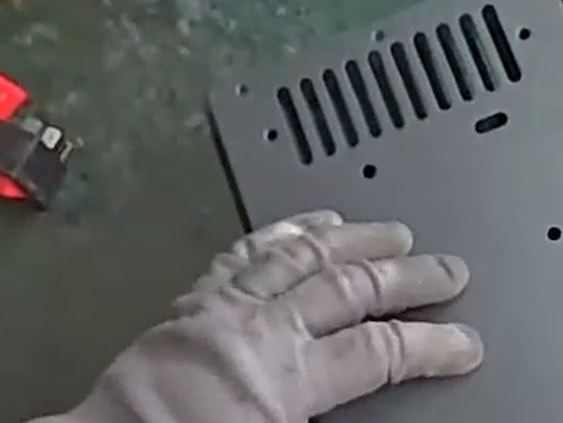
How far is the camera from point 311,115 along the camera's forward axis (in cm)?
39.7

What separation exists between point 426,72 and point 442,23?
21 mm

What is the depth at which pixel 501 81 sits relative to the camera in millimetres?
379

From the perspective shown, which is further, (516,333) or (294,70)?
(294,70)

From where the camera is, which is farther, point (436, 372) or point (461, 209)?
point (461, 209)

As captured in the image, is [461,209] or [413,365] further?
[461,209]

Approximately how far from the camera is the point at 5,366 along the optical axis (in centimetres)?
42.0

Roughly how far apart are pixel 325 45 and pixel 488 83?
7.3 cm

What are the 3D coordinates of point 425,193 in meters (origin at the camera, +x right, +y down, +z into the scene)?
(0.057, -0.008, 0.375)

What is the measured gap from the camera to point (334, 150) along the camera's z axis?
390 millimetres

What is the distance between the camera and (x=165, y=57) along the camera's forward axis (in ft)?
1.439

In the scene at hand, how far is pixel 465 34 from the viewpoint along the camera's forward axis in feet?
1.272

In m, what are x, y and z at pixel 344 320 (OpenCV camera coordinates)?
(0.022, 0.038, 0.332)

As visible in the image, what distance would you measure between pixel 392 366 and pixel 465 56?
0.447 feet

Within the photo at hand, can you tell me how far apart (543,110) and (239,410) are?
0.166m

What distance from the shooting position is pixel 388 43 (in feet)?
1.300

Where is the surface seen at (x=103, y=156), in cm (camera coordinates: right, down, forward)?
(-7.3, -2.2, 43.5)

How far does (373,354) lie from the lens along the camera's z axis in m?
0.321

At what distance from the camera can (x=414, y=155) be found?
0.381 m

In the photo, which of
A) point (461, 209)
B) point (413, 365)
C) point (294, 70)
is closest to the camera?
point (413, 365)

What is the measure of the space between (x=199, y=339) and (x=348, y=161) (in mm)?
101

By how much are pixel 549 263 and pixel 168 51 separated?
19.2cm

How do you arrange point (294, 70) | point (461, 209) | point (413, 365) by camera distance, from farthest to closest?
point (294, 70)
point (461, 209)
point (413, 365)
